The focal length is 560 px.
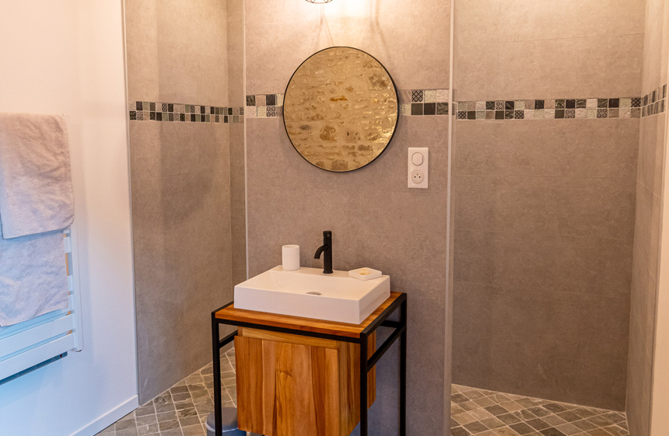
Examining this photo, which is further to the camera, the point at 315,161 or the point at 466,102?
the point at 466,102

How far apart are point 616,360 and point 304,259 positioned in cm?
176

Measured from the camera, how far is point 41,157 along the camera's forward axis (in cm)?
231

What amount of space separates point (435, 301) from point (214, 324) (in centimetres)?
92

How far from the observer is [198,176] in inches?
133

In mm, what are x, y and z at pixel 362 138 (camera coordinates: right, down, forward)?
(117, -337, 2375)

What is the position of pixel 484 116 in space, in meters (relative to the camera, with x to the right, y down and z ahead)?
(0.81, -0.55, 3.03)

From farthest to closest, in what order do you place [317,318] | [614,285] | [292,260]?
[614,285] > [292,260] > [317,318]

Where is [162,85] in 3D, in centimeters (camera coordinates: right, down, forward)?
(-94, -72, 305)

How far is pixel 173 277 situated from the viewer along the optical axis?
323 centimetres

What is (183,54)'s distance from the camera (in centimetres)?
319

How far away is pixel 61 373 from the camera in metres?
2.58

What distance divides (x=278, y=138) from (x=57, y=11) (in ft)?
3.63

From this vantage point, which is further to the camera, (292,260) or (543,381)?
(543,381)

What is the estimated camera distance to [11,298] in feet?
7.25

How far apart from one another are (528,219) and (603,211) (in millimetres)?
366

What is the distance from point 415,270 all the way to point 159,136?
1597mm

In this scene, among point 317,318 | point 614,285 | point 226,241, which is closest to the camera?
point 317,318

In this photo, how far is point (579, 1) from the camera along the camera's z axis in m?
2.82

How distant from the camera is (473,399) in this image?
316 cm

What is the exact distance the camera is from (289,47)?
2471 mm

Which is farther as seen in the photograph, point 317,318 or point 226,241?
point 226,241

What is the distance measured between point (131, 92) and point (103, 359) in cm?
136
